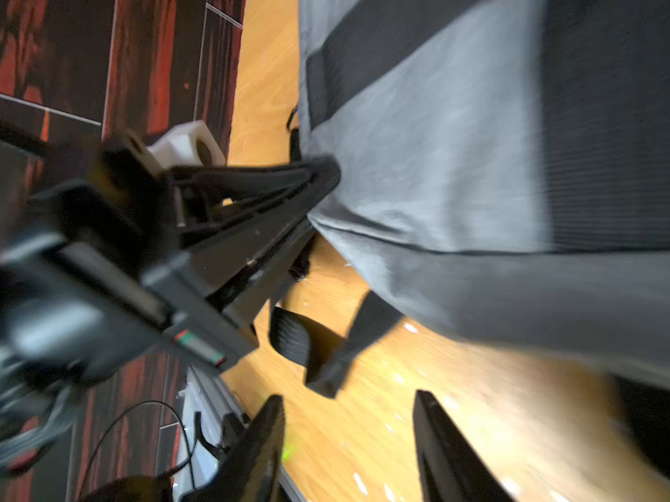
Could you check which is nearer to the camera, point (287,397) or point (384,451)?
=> point (384,451)
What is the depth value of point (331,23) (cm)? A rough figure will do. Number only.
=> 15
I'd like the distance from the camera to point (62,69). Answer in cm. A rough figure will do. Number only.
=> 39
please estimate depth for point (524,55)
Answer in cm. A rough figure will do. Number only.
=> 8
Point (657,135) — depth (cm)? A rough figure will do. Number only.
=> 7
